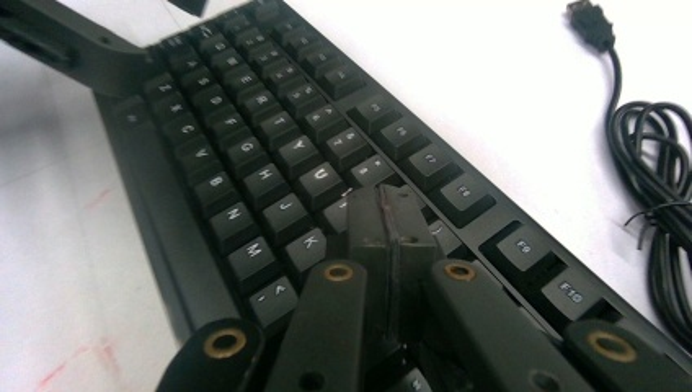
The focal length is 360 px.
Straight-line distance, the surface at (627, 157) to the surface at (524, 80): 6.7 cm.
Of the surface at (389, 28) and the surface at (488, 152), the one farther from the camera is the surface at (389, 28).
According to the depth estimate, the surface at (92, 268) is 15.3 cm from the camera.
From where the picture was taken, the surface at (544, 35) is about 21.8 cm away.
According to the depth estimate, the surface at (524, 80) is 19.7 cm from the camera.
